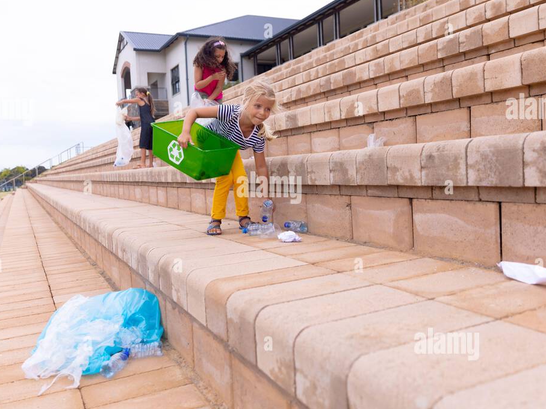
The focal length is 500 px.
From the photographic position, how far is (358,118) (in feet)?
14.4

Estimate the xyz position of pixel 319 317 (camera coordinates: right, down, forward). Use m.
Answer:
(0.16, 0.39, 1.70)

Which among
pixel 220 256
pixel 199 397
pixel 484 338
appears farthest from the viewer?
pixel 220 256

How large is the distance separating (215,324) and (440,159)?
1390mm

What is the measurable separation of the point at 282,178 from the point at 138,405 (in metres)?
2.17

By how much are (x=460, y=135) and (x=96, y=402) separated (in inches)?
110

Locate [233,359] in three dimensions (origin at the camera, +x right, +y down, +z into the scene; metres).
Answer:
(-0.17, 0.65, 2.05)

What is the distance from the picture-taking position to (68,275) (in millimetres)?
5124

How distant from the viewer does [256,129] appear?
3.80 m

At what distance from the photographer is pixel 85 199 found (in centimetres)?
1001

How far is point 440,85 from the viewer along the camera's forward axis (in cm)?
351

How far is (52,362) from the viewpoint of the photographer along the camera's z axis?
2.58 metres

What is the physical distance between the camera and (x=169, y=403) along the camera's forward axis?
222cm

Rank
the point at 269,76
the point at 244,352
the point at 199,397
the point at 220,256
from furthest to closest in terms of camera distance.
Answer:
the point at 269,76, the point at 220,256, the point at 199,397, the point at 244,352

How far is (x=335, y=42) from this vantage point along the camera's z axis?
1134 centimetres

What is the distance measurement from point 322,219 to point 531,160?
1.66m

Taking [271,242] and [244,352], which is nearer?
[244,352]

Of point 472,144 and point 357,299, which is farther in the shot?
point 472,144

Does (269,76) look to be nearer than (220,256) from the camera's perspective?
No

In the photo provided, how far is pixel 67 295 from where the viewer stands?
4254 millimetres

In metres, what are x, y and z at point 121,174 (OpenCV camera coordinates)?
(-2.83, -0.56, 9.29)

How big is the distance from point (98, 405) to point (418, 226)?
1846 millimetres

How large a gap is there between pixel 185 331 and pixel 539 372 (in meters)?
1.84
